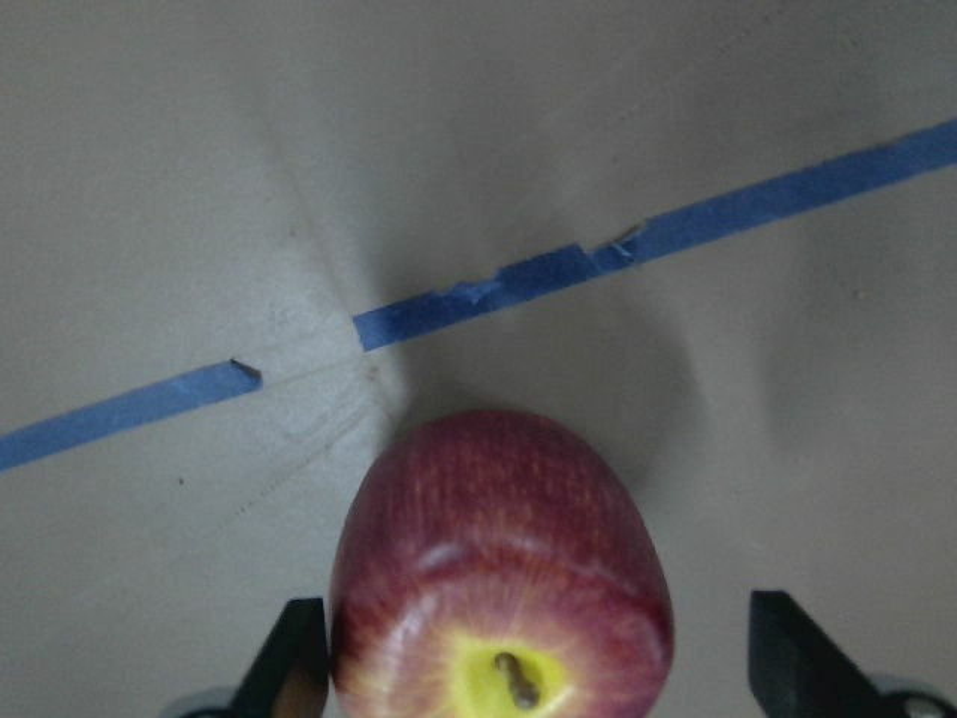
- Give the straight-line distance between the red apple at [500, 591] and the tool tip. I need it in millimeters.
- It's 38 mm.
